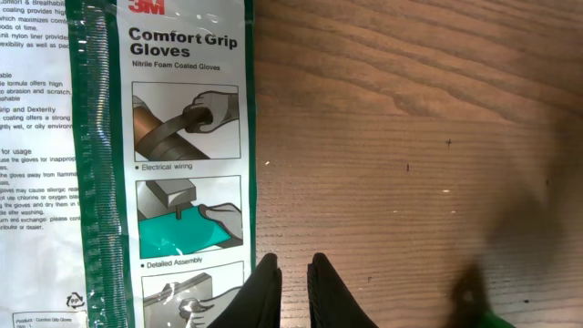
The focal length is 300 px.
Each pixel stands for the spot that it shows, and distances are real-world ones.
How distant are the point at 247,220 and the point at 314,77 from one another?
0.307ft

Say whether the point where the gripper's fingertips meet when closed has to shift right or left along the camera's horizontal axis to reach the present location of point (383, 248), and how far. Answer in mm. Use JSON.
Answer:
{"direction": "right", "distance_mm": 63}

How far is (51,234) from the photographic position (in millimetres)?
137

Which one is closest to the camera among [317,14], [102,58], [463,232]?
[102,58]

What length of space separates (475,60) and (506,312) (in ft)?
0.685

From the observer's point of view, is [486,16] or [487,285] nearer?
[486,16]

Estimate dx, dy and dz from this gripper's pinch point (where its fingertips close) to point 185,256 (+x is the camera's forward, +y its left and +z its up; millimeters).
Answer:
(55, 54, -13)

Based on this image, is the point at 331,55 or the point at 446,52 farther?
the point at 446,52

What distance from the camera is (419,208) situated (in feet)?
0.695

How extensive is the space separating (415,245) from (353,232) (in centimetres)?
5.2

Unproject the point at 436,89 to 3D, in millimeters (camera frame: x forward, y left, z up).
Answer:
(206, -100, 52)

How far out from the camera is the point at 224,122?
15.5cm

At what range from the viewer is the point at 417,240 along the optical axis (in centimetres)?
21.4

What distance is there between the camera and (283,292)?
0.622ft

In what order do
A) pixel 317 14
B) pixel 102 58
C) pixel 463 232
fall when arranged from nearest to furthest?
pixel 102 58 < pixel 317 14 < pixel 463 232

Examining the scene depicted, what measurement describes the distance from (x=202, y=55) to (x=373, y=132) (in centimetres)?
11.5

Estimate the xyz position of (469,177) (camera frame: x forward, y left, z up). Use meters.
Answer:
(0.221, -0.132, -0.010)

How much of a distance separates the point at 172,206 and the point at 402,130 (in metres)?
0.151

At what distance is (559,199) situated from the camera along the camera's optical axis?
250mm

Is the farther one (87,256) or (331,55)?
(331,55)

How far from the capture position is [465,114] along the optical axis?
0.704 feet

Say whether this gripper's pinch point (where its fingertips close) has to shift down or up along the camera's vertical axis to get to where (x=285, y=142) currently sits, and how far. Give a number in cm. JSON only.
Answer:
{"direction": "up", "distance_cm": 4.7}

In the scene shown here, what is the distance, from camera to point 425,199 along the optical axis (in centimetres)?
21.2

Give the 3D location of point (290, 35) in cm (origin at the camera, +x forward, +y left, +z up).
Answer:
(17.5, 0.2, 7.6)

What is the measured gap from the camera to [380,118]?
0.196m

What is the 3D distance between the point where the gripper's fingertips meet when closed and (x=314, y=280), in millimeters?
20

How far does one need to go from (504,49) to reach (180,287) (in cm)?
27.0
